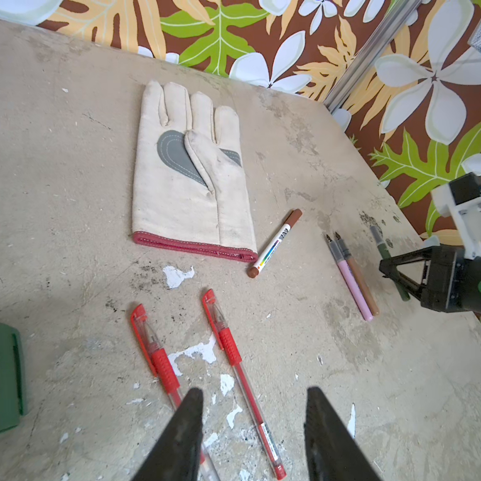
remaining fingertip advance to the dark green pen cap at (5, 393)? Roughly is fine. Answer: Around 2 inches
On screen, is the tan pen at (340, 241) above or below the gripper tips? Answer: Above
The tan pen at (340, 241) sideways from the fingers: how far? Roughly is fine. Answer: Right by 5 inches
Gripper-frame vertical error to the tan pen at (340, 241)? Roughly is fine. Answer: Down by 4 inches
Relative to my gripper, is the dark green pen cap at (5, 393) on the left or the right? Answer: Left
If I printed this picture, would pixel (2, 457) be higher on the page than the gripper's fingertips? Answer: No
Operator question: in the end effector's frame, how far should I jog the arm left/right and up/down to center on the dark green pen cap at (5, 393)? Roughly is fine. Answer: Left by 5 inches; down by 2 inches
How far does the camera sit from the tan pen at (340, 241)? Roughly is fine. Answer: Around 16 inches
